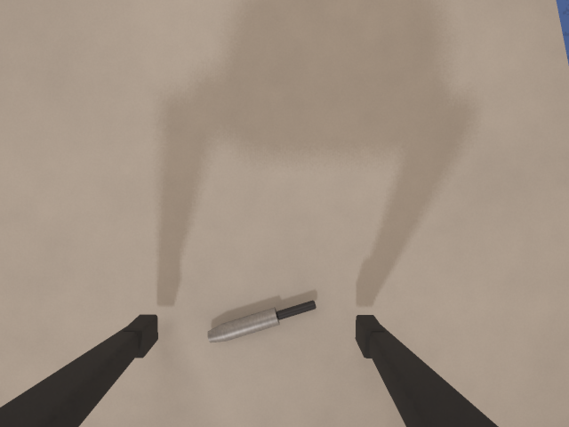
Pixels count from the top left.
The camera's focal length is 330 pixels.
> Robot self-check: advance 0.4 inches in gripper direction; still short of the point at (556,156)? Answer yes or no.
yes
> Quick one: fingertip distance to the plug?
0.2 inches in a straight line.
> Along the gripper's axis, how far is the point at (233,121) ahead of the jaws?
I'd say 0.9 inches.
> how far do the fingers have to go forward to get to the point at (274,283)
Close to 0.6 inches.
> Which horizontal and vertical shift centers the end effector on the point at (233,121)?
0.5 inches to the left and 3.5 inches up, roughly.
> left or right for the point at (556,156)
That's right.
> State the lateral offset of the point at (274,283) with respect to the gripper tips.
0.3 inches to the right.
